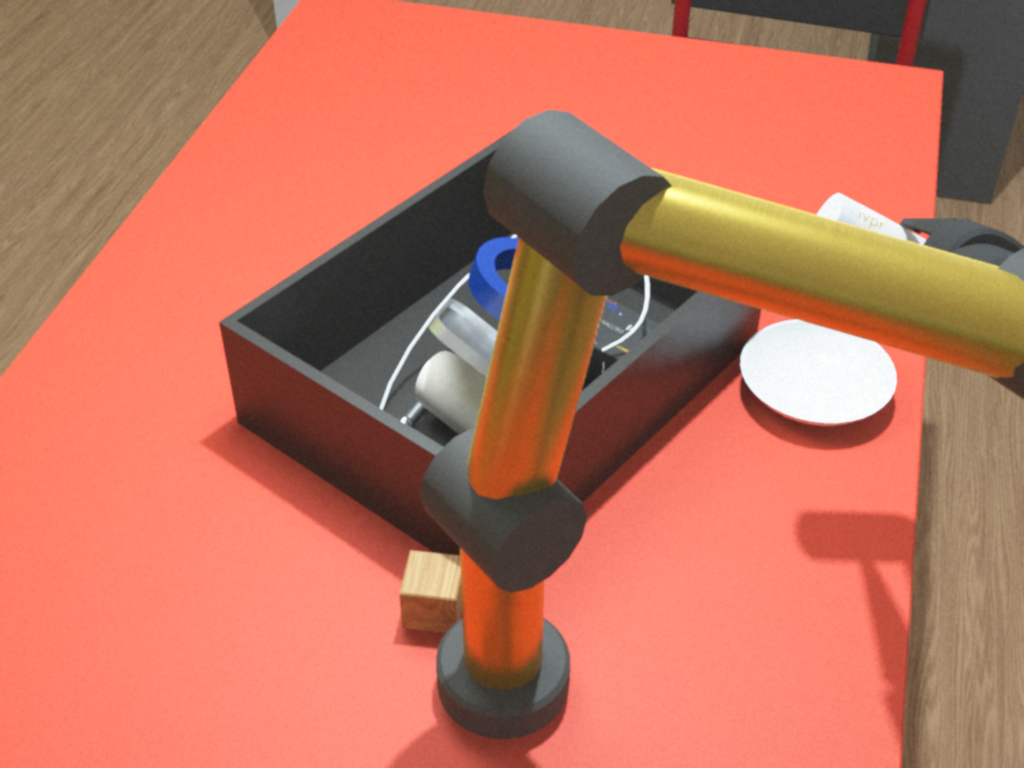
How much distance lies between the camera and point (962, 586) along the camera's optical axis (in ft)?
6.817

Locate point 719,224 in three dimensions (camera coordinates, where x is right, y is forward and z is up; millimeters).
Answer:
(112, 741, 86)

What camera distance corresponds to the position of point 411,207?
128.8 centimetres

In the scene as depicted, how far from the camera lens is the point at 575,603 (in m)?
1.092

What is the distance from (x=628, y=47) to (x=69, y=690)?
3.560ft

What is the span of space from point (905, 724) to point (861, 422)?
819mm

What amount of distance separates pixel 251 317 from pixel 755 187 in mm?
621

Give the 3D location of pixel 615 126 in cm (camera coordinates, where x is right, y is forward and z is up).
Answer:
(12.2, 160.9, 30.2)

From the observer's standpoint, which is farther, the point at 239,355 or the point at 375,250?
the point at 375,250

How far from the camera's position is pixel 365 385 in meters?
1.275

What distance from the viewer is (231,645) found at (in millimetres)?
1062

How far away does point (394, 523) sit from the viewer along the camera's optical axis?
1148 millimetres

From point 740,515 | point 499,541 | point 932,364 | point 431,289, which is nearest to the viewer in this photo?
point 499,541

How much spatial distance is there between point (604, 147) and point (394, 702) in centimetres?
47.9

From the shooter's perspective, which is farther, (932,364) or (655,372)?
(932,364)

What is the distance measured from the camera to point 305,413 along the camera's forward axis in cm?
114.7

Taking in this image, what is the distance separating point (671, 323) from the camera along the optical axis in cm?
116.1
